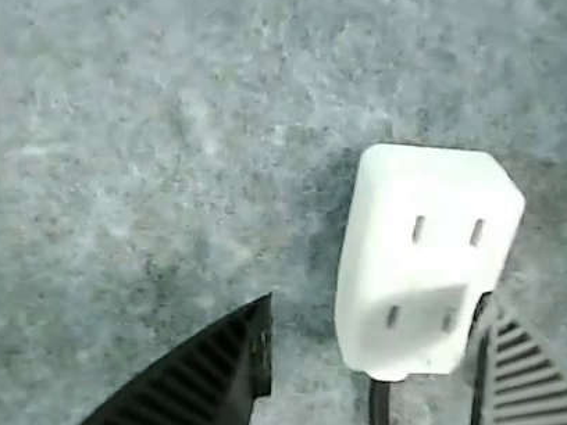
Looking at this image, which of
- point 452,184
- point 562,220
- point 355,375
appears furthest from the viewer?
point 355,375

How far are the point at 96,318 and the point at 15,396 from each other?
0.04 meters

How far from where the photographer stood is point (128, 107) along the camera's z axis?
134 millimetres

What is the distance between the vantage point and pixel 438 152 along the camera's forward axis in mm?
132

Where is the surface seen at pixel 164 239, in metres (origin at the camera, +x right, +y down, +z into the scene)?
(-0.028, 0.006, 0.148)

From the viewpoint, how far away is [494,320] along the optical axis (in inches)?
4.45

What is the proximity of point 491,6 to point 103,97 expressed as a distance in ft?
0.27

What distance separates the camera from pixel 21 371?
166mm

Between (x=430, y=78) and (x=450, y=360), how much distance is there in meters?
0.06

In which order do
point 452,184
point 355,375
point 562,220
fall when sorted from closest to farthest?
point 452,184 → point 562,220 → point 355,375

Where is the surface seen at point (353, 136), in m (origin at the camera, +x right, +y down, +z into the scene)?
(0.015, -0.016, 0.136)

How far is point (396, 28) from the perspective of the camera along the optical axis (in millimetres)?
126

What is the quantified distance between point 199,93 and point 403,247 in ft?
0.17

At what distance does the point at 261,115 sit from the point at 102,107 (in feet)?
0.11

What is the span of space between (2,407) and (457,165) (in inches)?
5.34

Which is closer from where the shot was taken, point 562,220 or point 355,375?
point 562,220

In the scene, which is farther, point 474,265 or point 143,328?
point 143,328

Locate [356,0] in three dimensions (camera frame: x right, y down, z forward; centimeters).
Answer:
(1.4, -4.1, 12.4)

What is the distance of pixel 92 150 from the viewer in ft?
0.46

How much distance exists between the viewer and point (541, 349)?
0.342ft

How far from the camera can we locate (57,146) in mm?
139

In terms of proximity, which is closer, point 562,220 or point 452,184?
point 452,184

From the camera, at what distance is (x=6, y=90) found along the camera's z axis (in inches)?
5.27
